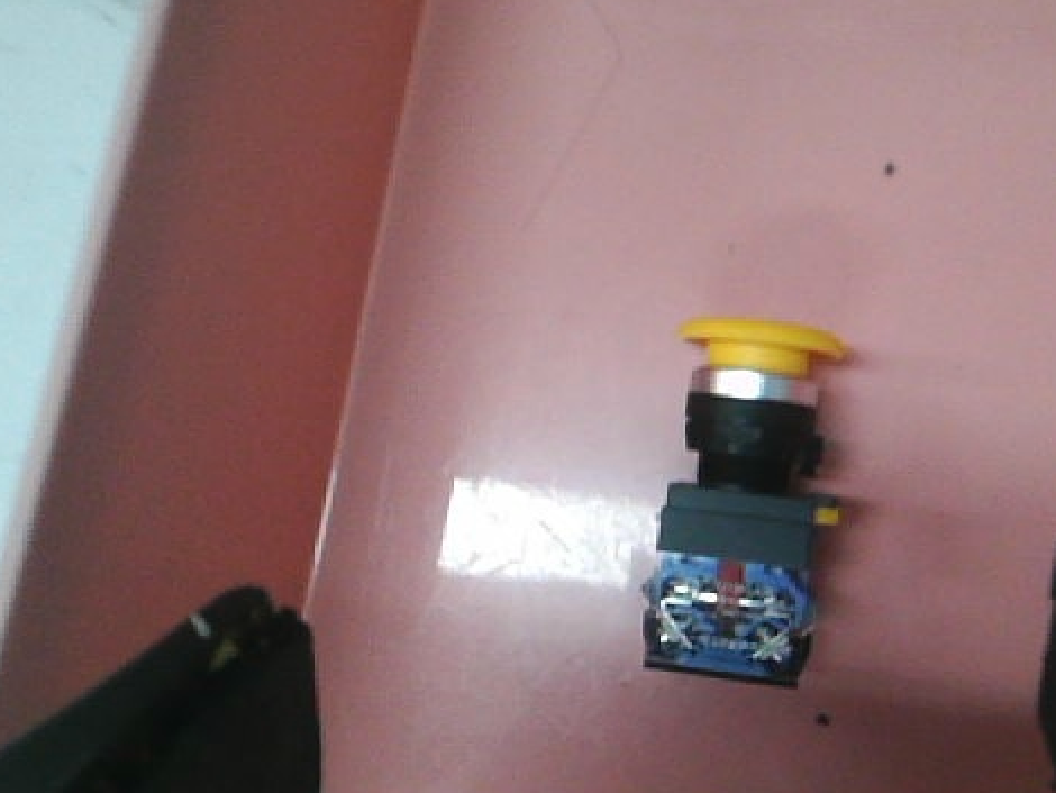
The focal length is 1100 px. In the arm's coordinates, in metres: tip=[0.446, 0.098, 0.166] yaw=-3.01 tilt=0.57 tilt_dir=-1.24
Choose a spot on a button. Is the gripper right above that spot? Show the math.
Button: pixel (747, 522)
Where the gripper would land: (745, 620)
Gap right in the image: about 0.002 m
Gap up in the image: about 0.020 m
Image right, in the arm's axes = (cos(yaw), sin(yaw)) = (cos(-3.01), sin(-3.01)) = (-0.991, -0.131)
Image up, in the arm's axes = (-sin(yaw), cos(yaw)) = (0.131, -0.991)
Move = gap right * image right + gap up * image up = 0.002 * (-0.991, -0.131) + 0.020 * (0.131, -0.991) = (0.001, -0.020) m
New position = tip + move = (0.446, 0.098) + (0.001, -0.020) = (0.447, 0.078) m
Length of the move = sqrt(0.001^2 + (-0.020)^2) = 0.02002 m
Lined up (within 0.02 m)? 0.02002 >= 0.02, so no
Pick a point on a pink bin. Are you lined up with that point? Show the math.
Pink bin: pixel (949, 140)
Where the gripper would land: (745, 620)
Gap right in the image: about 0.052 m
Gap up in the image: about 0.113 m
Image right, in the arm's axes = (cos(yaw), sin(yaw)) = (cos(-3.01), sin(-3.01)) = (-0.991, -0.131)
Image up, in the arm's axes = (-sin(yaw), cos(yaw)) = (0.131, -0.991)
Move = gap right * image right + gap up * image up = 0.052 * (-0.991, -0.131) + 0.113 * (0.131, -0.991) = (-0.037, -0.119) m
New position = tip + move = (0.446, 0.098) + (-0.037, -0.119) = (0.409, -0.021) m
Length of the move = sqrt((-0.037)^2 + (-0.119)^2) = 0.125 m
Lined up (within 0.02 m)? 0.125 >= 0.02, so no
